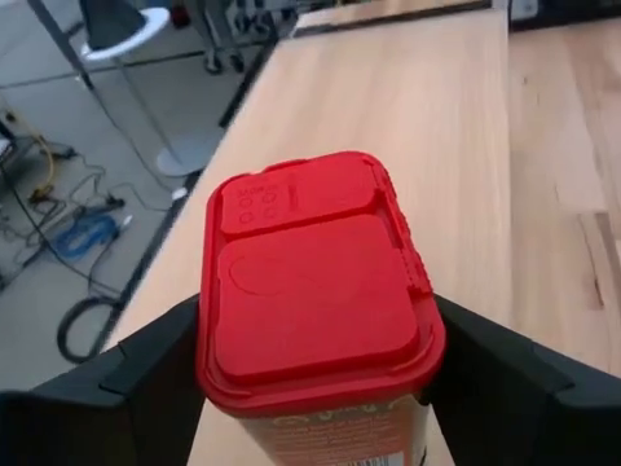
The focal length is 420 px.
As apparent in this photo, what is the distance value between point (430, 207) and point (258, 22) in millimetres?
3178

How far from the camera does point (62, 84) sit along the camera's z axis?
336.7cm

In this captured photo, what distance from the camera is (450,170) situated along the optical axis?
0.801 feet

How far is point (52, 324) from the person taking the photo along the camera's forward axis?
164.0 cm

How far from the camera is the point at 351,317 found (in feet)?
0.27

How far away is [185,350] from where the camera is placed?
0.07 meters

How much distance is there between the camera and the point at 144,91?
9.366 ft

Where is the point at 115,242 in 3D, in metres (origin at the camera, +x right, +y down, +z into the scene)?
(-0.907, 0.045, 1.882)

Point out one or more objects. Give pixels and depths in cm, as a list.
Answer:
- lid (210, 363): 8.2 cm

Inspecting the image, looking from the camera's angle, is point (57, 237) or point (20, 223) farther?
point (20, 223)

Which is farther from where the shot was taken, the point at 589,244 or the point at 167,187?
the point at 167,187

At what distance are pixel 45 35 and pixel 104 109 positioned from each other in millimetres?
1783

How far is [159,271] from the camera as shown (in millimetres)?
248

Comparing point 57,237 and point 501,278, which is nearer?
point 501,278

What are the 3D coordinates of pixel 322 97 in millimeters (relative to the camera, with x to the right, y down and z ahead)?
(9, -104, 326)

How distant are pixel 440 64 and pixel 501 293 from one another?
0.646 ft

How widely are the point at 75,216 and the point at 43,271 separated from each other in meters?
0.34

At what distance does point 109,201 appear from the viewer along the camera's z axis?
2.09 meters
